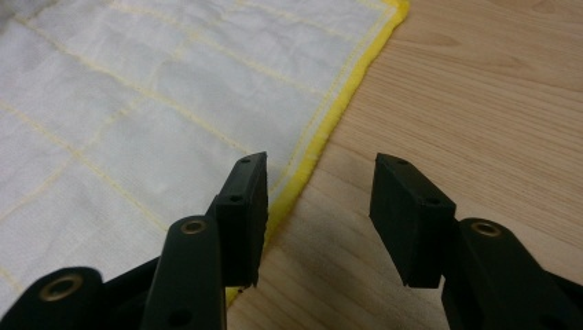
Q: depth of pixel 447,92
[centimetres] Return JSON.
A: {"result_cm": 15.3}
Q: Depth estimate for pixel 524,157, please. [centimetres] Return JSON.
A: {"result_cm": 13.3}
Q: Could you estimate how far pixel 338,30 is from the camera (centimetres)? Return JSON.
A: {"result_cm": 17.6}
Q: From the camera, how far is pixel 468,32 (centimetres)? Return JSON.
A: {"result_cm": 17.5}
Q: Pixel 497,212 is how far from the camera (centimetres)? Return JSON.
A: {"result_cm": 12.1}
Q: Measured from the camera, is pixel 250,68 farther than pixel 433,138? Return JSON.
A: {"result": true}
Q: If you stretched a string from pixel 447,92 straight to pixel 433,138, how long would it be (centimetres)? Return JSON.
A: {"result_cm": 3.1}
